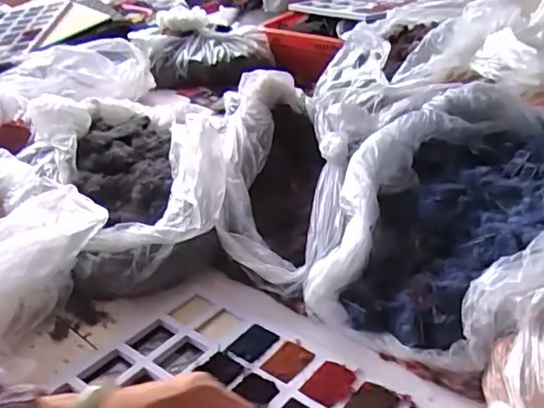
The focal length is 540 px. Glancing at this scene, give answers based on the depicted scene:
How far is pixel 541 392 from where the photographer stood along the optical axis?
1.567 ft

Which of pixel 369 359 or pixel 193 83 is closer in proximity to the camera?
pixel 369 359

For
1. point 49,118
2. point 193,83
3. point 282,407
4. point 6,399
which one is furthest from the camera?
point 193,83

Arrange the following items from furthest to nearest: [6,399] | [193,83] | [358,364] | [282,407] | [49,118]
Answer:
[193,83], [49,118], [358,364], [282,407], [6,399]

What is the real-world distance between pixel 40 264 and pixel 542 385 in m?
0.553

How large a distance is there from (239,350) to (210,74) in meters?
1.087

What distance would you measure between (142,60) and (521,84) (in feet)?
3.014

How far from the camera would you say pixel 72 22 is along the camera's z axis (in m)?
1.809

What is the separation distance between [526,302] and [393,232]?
207mm

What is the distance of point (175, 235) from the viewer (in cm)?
70.9

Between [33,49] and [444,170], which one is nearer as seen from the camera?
[444,170]

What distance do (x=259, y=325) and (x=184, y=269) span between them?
16.1 cm

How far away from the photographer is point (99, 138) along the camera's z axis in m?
0.916

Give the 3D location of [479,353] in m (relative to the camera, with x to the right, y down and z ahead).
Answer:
(0.225, 0.163, 0.586)

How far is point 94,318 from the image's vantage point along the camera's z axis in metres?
0.704

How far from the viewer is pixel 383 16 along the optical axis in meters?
1.397

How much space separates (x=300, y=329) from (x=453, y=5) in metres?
0.991

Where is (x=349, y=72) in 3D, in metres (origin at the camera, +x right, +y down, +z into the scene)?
(0.175, -0.298, 1.217)

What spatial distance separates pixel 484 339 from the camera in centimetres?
57.9

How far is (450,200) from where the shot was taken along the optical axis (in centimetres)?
70.2

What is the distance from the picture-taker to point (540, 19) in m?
1.023

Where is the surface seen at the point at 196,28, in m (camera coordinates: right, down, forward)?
(-0.236, -0.545, 1.676)
